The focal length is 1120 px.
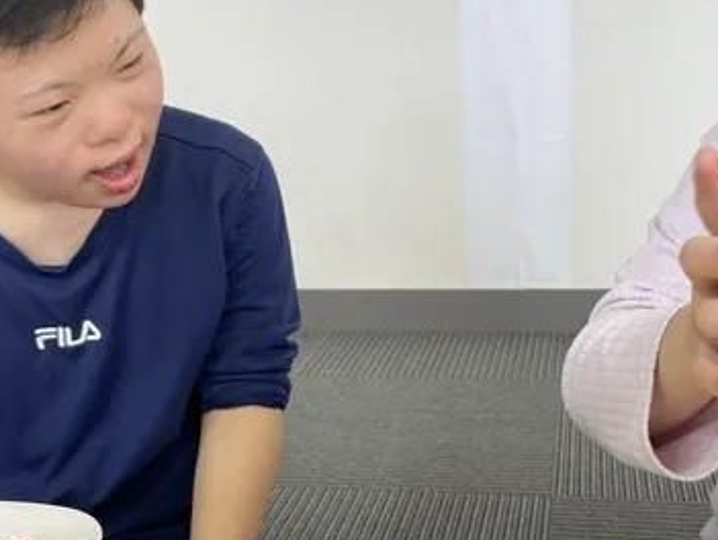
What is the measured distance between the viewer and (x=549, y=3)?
2.51 metres

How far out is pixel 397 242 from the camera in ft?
9.11

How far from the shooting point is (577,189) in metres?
2.60

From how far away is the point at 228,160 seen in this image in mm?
1136

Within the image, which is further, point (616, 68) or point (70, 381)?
point (616, 68)

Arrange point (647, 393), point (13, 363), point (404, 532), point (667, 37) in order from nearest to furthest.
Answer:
1. point (647, 393)
2. point (13, 363)
3. point (404, 532)
4. point (667, 37)

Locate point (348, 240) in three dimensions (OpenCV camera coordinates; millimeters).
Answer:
(-24, -73, 2813)

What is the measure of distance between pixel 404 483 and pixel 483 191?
861mm

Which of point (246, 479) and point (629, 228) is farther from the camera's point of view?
point (629, 228)

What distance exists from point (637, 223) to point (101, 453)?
1.78 meters

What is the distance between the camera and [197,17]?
2.74 meters

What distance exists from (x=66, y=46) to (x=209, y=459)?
0.42 meters

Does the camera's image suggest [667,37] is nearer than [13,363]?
No

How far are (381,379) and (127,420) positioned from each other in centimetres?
150

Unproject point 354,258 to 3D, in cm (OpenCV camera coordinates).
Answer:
(-1, -3, 283)

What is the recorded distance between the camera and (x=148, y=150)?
3.33ft

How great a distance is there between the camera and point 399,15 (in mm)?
2607

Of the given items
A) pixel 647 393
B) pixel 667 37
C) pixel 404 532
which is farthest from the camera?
pixel 667 37

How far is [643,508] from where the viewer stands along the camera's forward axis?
189 centimetres

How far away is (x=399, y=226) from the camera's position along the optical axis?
2.75 meters

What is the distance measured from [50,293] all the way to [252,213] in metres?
0.21

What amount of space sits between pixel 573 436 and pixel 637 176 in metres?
0.70

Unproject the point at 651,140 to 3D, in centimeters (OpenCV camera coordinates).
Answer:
(67, -30, 254)
